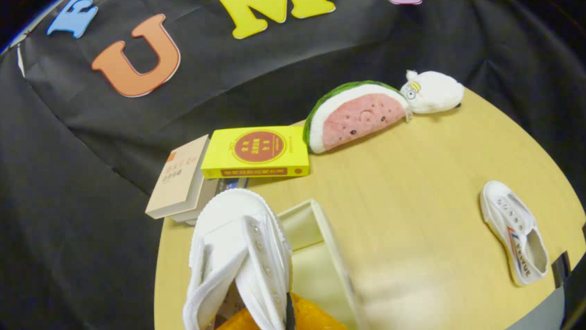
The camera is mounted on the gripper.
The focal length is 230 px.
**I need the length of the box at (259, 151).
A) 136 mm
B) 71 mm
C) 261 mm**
C)

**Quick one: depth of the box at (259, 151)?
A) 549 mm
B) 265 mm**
A)

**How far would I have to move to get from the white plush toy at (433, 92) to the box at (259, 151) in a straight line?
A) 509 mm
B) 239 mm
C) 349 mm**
A)

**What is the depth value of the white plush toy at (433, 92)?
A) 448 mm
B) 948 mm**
A)

